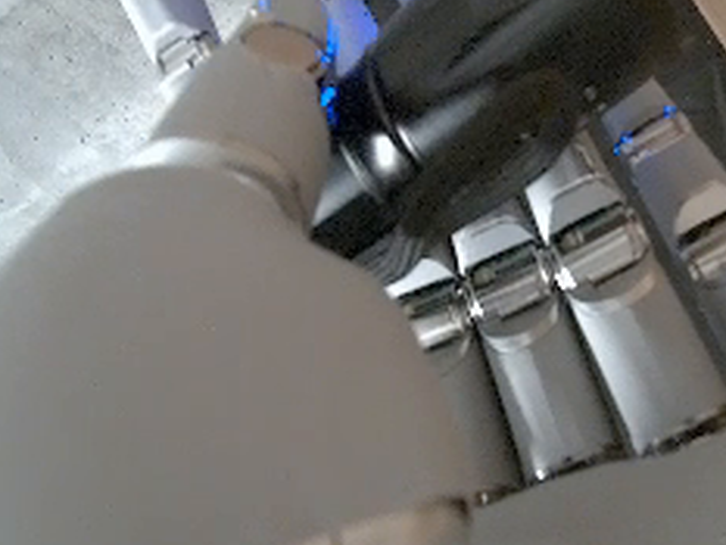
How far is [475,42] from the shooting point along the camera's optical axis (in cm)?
10.7

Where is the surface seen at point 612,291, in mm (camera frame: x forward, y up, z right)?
(108, -3, 41)

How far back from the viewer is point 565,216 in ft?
0.378

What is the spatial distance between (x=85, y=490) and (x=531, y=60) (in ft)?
0.272

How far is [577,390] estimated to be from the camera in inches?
4.15

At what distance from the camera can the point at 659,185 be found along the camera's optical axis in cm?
11.7

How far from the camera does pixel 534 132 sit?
4.28 inches

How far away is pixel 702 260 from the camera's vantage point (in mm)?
105

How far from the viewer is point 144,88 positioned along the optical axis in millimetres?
1021

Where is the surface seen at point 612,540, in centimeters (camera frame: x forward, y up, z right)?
(5.7, -2.2, 2.2)

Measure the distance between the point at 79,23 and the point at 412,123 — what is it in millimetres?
931

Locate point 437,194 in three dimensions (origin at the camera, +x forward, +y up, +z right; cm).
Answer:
(11.3, 1.2, 1.3)

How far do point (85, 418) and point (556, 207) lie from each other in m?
0.085

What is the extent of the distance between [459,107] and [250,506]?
2.90 inches

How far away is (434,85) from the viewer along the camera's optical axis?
4.30 inches

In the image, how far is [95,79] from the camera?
0.998 m
